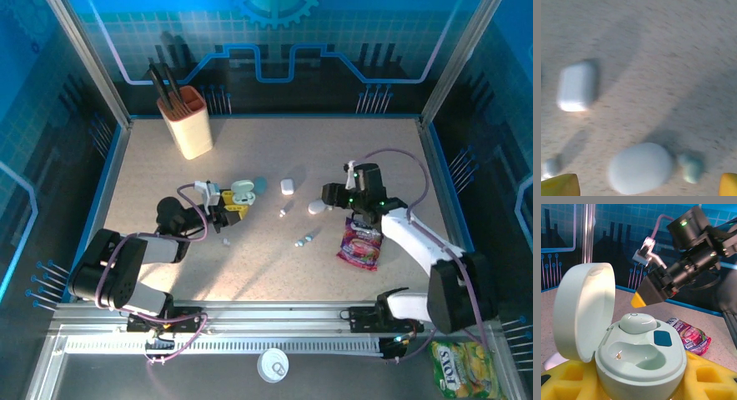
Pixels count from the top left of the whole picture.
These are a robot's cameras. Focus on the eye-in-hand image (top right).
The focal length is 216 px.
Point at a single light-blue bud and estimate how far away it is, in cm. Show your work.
Position in the image: (691, 167)
Edge pixels: (687, 154), (697, 182)
Apparent size = √((697 - 687)² + (182 - 154)²) = 30 px
Physical size ≈ 2.7 cm
Depth = focal length · physical size / apparent size = 216 · 2.7 / 30 = 19.4 cm
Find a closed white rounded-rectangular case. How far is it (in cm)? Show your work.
Position in the image: (577, 85)
Edge pixels: (576, 111), (579, 61)
Apparent size = √((579 - 576)² + (111 - 61)²) = 50 px
Physical size ≈ 5.8 cm
Depth = focal length · physical size / apparent size = 216 · 5.8 / 50 = 25.1 cm
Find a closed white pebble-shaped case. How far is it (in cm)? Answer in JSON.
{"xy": [639, 167], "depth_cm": 18.6}
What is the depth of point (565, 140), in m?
0.252
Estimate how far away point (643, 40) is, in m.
0.253
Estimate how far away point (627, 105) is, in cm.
23.6
